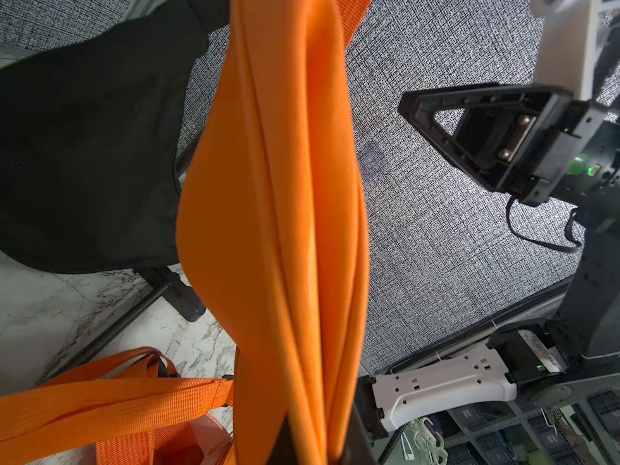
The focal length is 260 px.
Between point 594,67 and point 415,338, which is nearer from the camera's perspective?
point 594,67

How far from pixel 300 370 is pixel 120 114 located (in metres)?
0.245

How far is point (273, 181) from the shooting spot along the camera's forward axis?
0.065m

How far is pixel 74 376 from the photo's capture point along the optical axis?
0.784ft

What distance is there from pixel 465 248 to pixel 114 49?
0.682 m

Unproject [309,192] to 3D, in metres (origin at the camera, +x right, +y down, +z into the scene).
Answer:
(0.000, -0.009, 0.065)

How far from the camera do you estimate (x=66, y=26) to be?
1.506 ft

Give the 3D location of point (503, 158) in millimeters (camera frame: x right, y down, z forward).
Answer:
(129, -46, 170)

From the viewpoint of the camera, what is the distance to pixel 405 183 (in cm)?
58.5

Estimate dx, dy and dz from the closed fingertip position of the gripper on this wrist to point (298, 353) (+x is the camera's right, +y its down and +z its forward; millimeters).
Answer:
(-5, -26, -34)

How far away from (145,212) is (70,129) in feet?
0.398

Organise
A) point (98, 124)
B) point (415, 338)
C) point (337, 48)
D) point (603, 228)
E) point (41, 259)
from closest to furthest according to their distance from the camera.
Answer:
point (337, 48)
point (98, 124)
point (603, 228)
point (41, 259)
point (415, 338)

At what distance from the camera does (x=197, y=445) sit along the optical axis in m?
0.268

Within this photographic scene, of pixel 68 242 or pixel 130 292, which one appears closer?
pixel 68 242

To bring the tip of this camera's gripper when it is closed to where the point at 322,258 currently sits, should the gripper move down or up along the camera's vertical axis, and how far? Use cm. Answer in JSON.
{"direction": "up", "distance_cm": 4.6}

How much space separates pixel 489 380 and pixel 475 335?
1.250 feet

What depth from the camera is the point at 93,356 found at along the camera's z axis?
0.877ft

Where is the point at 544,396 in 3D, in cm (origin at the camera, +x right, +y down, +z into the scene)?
(30.1, 19.7, 32.1)

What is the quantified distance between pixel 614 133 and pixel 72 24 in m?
0.733

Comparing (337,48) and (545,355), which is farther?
(545,355)

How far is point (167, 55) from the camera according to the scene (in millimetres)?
191

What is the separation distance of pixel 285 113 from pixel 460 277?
2.308 ft

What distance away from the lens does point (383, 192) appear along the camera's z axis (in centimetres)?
60.0

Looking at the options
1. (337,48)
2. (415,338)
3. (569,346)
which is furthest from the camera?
(415,338)

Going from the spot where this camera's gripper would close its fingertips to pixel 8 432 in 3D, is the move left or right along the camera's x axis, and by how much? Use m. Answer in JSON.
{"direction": "left", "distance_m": 0.201}

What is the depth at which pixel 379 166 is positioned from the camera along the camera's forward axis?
1.908ft

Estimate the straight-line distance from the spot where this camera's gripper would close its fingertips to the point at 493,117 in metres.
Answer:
0.186
